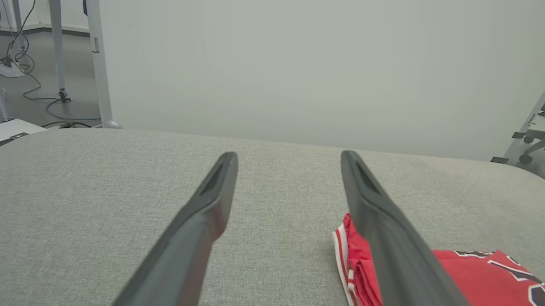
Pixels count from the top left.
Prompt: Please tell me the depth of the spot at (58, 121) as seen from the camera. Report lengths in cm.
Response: Around 100.7 cm

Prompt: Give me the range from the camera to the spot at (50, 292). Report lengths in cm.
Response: Around 19.0 cm

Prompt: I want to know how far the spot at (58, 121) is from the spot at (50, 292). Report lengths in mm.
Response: Around 1087 mm

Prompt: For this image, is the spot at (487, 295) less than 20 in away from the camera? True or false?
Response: True

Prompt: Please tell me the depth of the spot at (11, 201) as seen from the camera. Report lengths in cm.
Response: Around 25.6 cm

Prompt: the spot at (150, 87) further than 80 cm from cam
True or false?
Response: False

